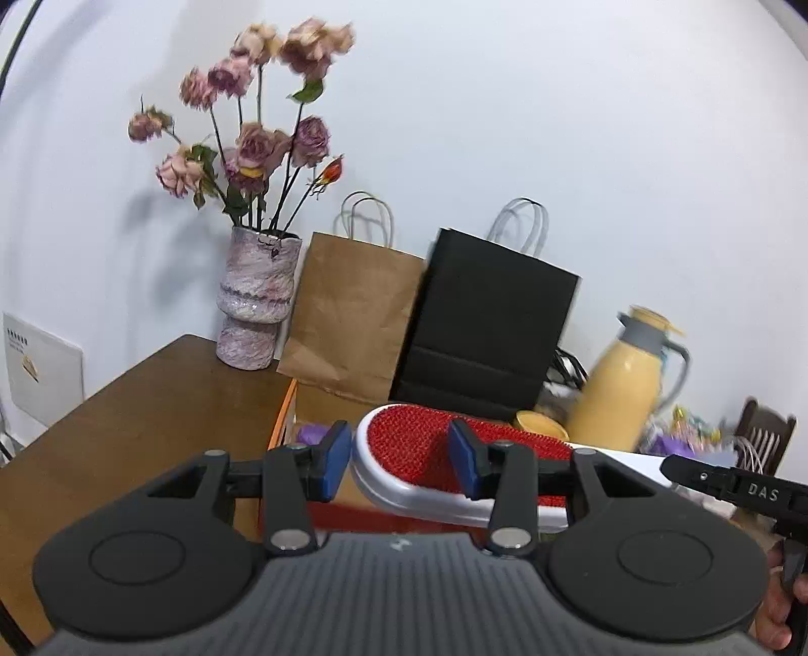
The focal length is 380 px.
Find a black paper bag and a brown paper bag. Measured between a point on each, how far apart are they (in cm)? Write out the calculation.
Black paper bag: pixel (485, 323), depth ≈ 61.3 cm
Brown paper bag: pixel (354, 313), depth ≈ 64.1 cm
Offset across the image ≈ 22.0 cm
Depth offset = 64.1 - 61.3 = 2.8 cm
Distance = sqrt(offset across the image^2 + depth offset^2) = sqrt(22.0^2 + 2.8^2) = 22.2 cm
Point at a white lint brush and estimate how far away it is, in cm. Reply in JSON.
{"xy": [435, 454], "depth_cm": 14.3}
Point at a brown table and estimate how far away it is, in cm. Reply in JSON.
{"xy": [127, 429], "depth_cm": 35.8}
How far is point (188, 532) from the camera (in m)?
0.06
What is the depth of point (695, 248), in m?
0.70
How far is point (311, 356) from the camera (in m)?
0.66
